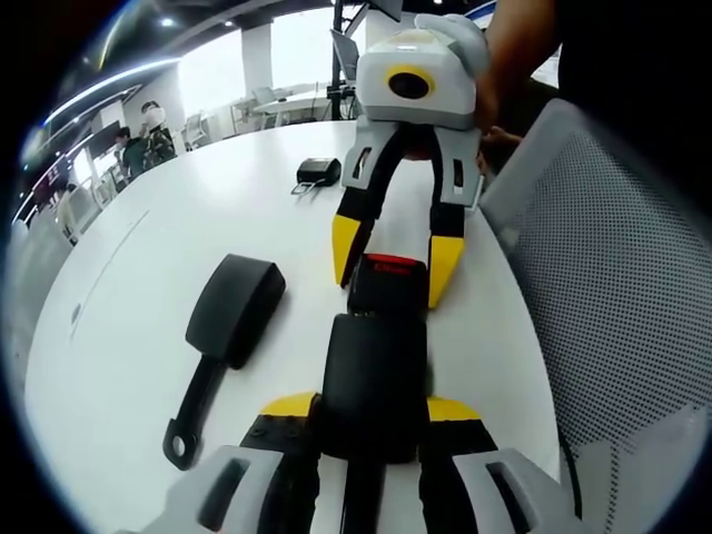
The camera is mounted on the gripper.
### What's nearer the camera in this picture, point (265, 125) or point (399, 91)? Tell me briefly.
Comparing point (265, 125) with point (399, 91), the nearer to the camera is point (399, 91).

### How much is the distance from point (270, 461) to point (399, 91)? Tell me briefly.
A string stretched from point (270, 461) to point (399, 91) would measure 188 millimeters.

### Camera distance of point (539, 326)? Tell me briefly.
From the viewpoint of this photo, point (539, 326) is 177 millimeters away.

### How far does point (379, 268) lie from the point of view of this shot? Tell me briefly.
Point (379, 268) sits 148 millimeters from the camera.

